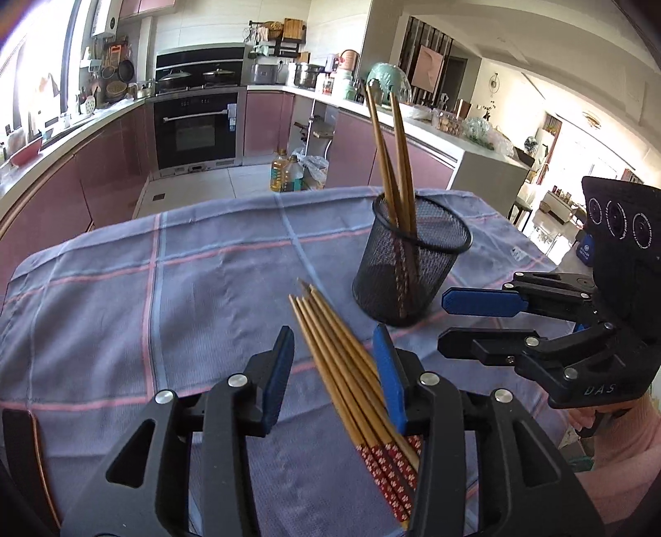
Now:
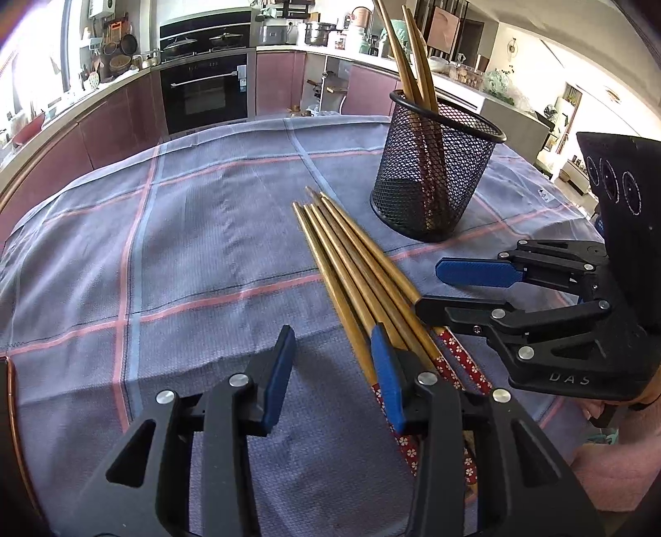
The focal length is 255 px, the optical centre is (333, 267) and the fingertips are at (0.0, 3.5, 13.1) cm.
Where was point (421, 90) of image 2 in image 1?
[401, 196]
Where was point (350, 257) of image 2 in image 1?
[336, 347]
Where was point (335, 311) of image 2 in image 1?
[325, 392]
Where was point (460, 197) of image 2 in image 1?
[430, 288]
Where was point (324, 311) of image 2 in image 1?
[317, 390]
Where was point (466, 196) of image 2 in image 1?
[436, 287]
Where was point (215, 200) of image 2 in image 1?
[220, 289]
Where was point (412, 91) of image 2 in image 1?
[392, 196]
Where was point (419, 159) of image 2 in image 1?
[397, 261]
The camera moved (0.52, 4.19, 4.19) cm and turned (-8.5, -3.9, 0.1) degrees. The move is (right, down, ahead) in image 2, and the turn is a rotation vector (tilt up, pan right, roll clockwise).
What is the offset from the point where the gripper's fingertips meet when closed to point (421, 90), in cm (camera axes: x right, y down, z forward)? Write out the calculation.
Match in image 1: (401, 196)
Lens distortion: too large to triangulate
Estimated depth ~ 15.9 cm
Right of the camera ~ 7.0 cm
Down from the camera ~ -14.1 cm
Offset = (right, down, depth) - fingertips = (7.0, -14.1, 15.9) - (0.0, 3.5, 13.1) = (7.0, -17.6, 2.8) cm
Between the fingers? no
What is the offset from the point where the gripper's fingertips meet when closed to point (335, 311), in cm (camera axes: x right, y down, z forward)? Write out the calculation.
Match in image 1: (325, 392)
Lens distortion: too large to triangulate
Estimated depth ~ 14.2 cm
Right of the camera = (x - centre x) * depth / focal length = (335 - 333) * 14.2 / 255 = 0.1 cm
Down from the camera = (y - centre y) * depth / focal length = (311 - 267) * 14.2 / 255 = 2.5 cm
Offset = (right, down, depth) - fingertips = (0.1, 2.5, 14.2) - (0.0, 3.5, 13.1) = (0.1, -1.0, 1.1) cm
Between the fingers? maybe
